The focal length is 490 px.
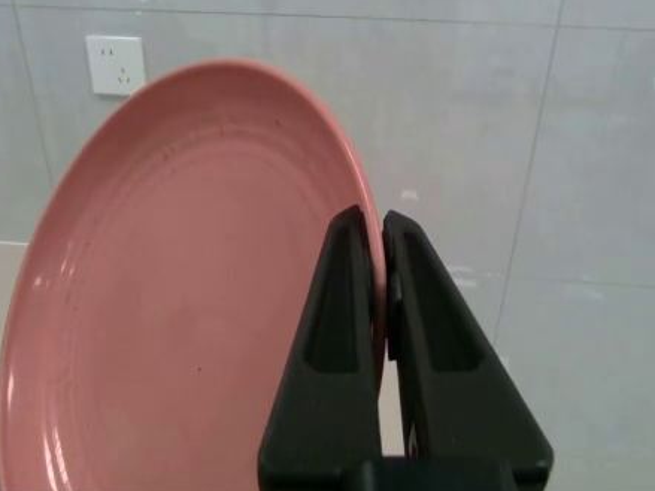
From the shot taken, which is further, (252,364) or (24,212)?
(24,212)

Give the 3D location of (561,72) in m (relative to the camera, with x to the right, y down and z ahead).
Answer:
(0.298, -0.221, 0.607)

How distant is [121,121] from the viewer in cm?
16.6

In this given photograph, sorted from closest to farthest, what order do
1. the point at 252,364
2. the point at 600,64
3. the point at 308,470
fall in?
the point at 308,470 → the point at 252,364 → the point at 600,64

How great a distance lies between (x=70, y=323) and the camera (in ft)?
0.575

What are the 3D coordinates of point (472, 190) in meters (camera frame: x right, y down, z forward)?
(0.207, -0.080, 0.695)

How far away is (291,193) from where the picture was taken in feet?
0.465

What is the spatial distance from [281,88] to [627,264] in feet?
2.479

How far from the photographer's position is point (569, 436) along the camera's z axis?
90.4 centimetres

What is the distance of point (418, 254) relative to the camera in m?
0.103

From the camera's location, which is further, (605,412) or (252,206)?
(605,412)

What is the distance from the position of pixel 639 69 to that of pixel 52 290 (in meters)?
0.689

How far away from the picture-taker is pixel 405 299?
0.091 m

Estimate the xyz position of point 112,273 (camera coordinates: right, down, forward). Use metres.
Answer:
(-0.076, 0.010, 0.174)

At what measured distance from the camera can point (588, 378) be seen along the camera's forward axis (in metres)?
0.836

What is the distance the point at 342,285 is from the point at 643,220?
2.461ft

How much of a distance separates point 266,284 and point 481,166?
59.4cm

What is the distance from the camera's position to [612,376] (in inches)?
32.63

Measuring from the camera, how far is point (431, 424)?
0.068m

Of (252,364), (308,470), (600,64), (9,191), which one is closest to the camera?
(308,470)

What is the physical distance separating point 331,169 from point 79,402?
119 millimetres

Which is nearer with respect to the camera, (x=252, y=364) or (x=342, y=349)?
(x=342, y=349)

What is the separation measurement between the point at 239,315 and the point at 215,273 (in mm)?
17
